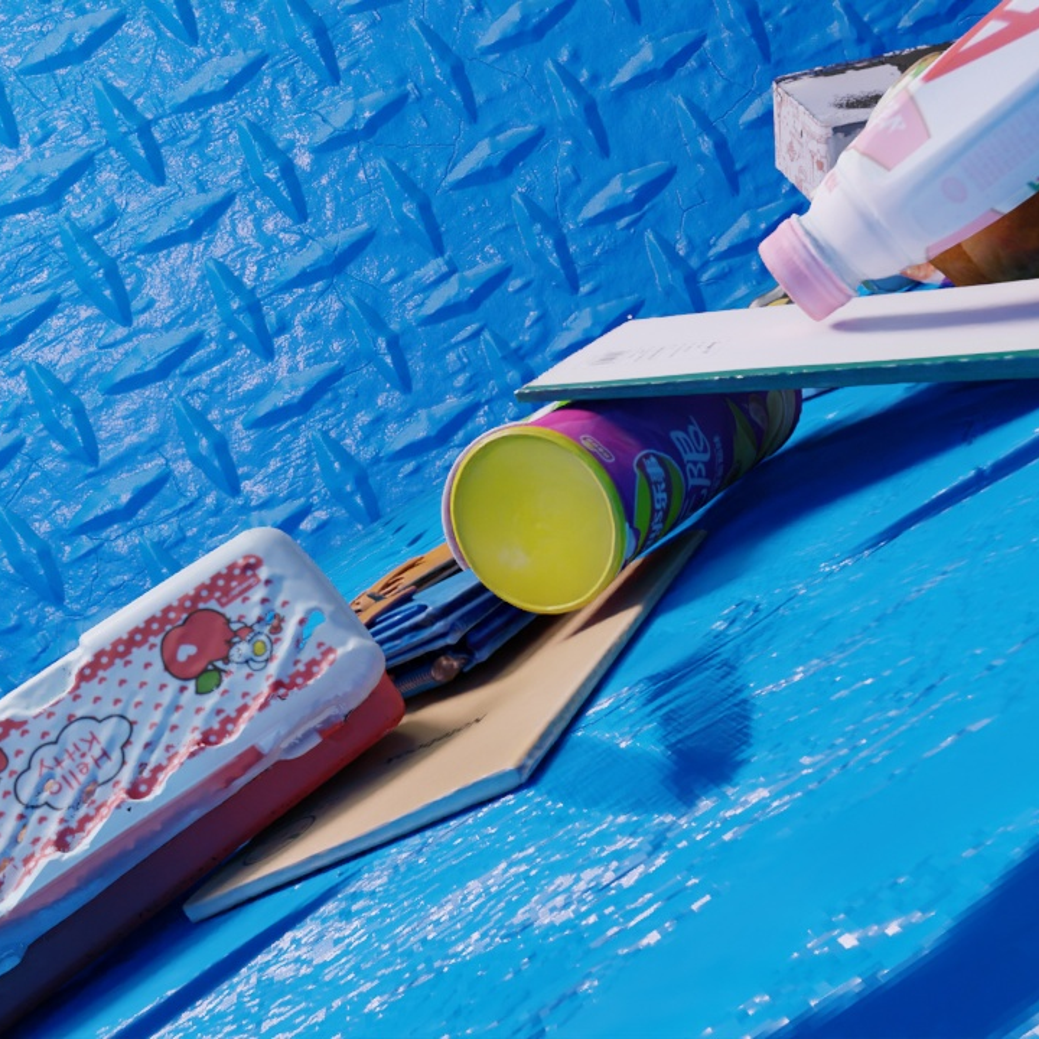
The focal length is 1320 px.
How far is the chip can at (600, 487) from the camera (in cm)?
56.6
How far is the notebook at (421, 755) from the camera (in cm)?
49.2
